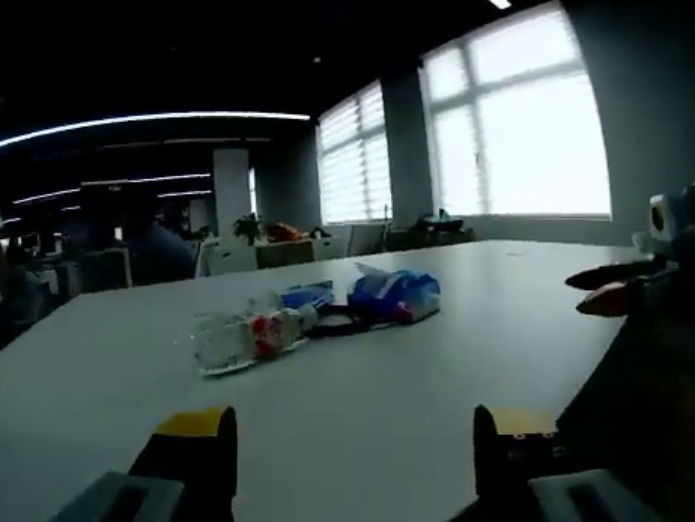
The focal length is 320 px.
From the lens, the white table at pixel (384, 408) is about 253 mm away.
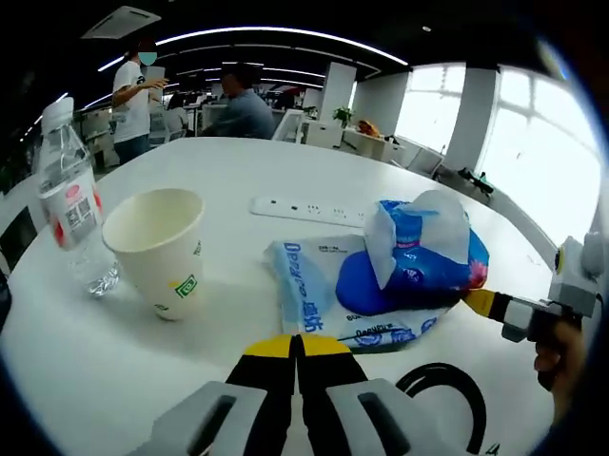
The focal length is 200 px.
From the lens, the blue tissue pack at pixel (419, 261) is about 153 mm away.
